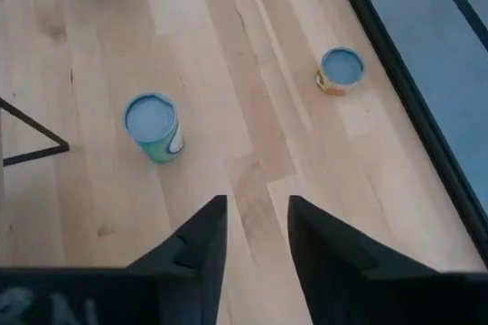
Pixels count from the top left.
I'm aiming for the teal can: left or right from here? left
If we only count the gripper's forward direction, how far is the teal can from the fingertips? 25.2 centimetres
